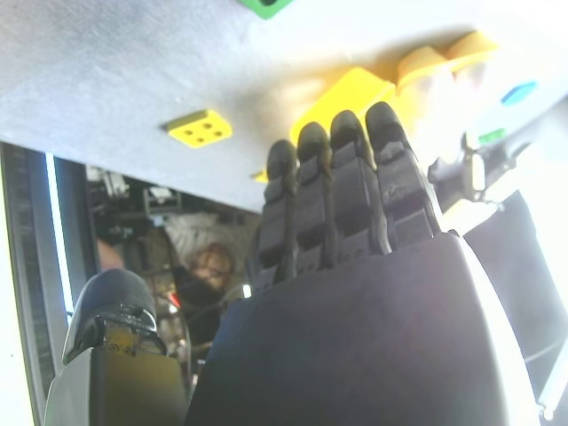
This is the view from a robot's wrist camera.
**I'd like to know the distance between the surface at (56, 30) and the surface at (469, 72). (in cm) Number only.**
24.9

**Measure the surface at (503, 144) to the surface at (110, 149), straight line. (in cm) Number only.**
62.8

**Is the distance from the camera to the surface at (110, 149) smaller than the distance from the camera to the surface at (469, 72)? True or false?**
false

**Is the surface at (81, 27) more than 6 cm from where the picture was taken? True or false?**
true

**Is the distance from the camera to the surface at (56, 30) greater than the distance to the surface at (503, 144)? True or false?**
false

